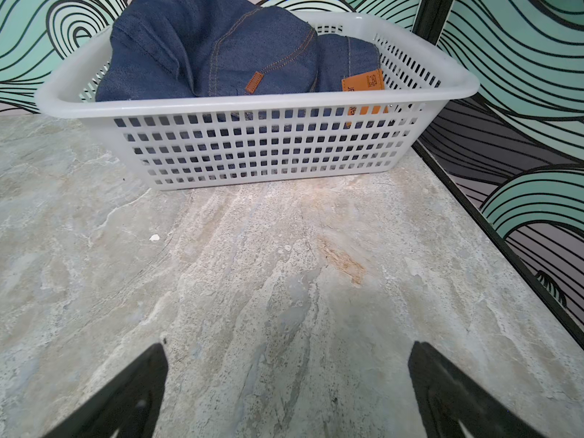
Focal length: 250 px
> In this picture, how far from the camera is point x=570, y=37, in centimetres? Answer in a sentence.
Point x=570, y=37 sits 23.0 centimeters from the camera.
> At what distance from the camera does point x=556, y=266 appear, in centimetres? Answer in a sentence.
Looking through the camera, point x=556, y=266 is about 25.7 centimeters away.
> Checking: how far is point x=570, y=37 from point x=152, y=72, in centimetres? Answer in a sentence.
Point x=152, y=72 lies at a distance from point x=570, y=37 of about 38.1 centimeters.
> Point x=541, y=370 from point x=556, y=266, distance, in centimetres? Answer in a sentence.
As the crow flies, point x=541, y=370 to point x=556, y=266 is 14.5 centimeters.
